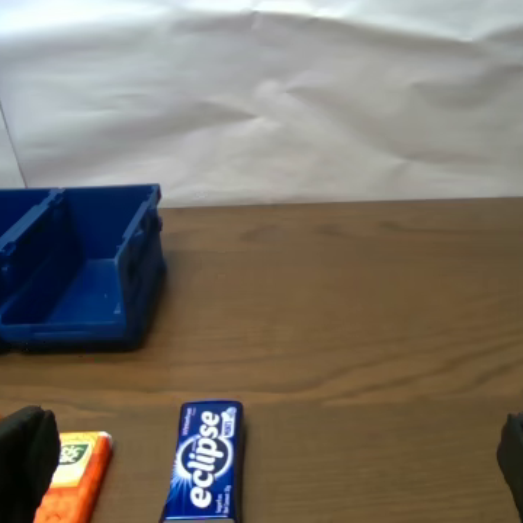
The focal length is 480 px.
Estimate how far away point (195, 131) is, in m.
0.571
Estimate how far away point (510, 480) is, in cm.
9.7
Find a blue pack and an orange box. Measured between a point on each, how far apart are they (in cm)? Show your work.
Blue pack: at (204, 499), depth ≈ 24.4 cm
Orange box: at (69, 503), depth ≈ 25.0 cm
Difference in the image plane ≈ 7.3 cm
Depth difference = 25.0 − 24.4 = 0.6 cm
Straight-line distance = √(difference in the image plane² + depth difference²) = √(7.3² + 0.6²) = 7.3 cm
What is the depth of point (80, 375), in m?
0.354
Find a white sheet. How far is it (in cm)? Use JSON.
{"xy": [243, 100], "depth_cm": 55.7}
